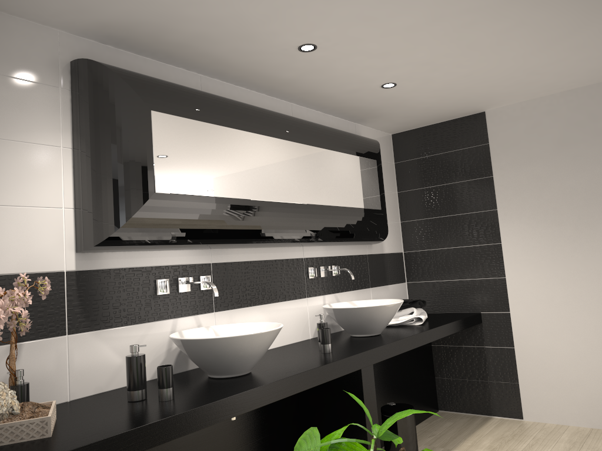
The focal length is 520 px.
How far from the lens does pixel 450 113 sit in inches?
173

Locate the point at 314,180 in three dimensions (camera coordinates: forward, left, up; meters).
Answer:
(3.43, -0.09, 0.18)

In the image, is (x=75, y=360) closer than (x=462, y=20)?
Yes

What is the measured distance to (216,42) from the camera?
8.86ft

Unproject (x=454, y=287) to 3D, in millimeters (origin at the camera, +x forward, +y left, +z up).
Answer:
(4504, -1329, -684)

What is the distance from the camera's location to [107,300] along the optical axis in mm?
2445

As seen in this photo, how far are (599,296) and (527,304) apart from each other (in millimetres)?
511

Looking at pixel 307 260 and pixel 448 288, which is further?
pixel 448 288

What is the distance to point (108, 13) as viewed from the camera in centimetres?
233

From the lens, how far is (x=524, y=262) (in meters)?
4.16

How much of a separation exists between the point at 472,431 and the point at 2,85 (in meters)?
3.81

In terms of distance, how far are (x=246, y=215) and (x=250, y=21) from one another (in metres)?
1.02

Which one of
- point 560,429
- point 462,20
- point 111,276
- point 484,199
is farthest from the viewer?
point 484,199

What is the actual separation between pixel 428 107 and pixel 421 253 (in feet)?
4.39

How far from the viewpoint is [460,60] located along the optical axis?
323cm

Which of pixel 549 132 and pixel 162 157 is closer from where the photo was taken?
pixel 162 157

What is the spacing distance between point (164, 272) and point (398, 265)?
2560mm

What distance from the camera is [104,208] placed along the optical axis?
230 cm

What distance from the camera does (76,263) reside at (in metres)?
2.35

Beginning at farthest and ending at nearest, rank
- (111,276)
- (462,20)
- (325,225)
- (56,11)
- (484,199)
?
(484,199), (325,225), (462,20), (111,276), (56,11)

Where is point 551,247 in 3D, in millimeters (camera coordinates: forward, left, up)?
(4042, -1945, -304)

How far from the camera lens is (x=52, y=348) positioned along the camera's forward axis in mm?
2214

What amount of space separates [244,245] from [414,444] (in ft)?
5.83
